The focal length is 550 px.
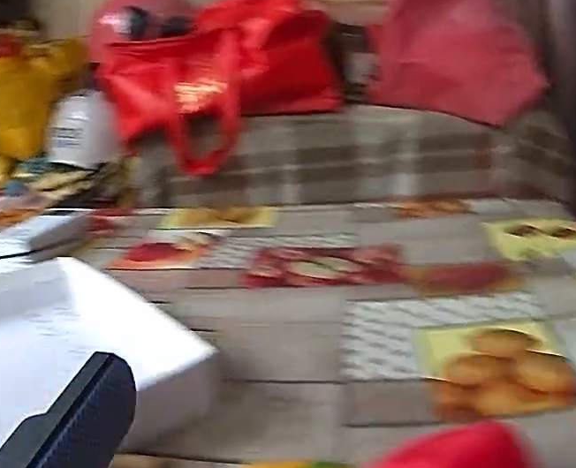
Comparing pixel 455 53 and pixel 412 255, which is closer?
pixel 412 255

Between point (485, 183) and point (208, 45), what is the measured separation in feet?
1.628

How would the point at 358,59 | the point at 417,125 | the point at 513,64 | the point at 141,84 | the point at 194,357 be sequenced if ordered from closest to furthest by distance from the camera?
1. the point at 194,357
2. the point at 513,64
3. the point at 417,125
4. the point at 141,84
5. the point at 358,59

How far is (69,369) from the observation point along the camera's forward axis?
35.9 cm

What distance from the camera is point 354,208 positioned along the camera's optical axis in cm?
73.7

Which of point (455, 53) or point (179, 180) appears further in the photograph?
point (179, 180)

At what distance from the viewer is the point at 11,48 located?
0.976 metres

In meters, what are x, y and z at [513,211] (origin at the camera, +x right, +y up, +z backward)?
(0.287, 0.027, -0.655)

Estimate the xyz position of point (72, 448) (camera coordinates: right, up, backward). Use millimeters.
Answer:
(-39, -38, -86)

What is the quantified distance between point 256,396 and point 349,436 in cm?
7.1

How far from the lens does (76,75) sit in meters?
1.098

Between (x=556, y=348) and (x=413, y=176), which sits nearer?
(x=556, y=348)

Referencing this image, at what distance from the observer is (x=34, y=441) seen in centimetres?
8.1

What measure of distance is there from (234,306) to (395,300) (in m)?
0.137

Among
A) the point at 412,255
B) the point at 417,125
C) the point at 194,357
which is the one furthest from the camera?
the point at 417,125

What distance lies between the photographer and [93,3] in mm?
1179

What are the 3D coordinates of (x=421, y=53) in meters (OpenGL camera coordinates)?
(0.198, 0.273, -0.774)

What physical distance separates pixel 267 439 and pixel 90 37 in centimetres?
97.6

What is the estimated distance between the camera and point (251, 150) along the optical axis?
2.846 ft

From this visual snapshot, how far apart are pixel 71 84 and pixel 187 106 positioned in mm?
408

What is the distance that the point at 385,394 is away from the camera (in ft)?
1.072

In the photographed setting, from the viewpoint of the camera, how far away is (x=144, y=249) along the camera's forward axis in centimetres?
63.0

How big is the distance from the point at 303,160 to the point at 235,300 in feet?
1.399
